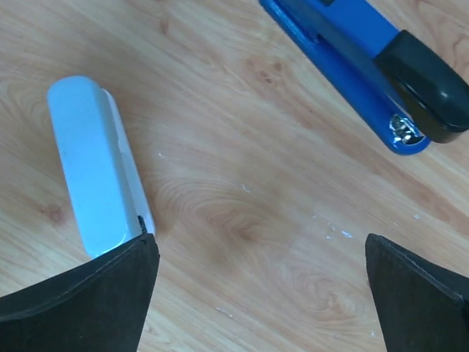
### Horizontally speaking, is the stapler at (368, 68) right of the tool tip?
Yep

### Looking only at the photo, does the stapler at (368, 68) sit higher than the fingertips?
Yep

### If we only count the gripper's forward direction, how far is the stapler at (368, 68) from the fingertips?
0.109 meters

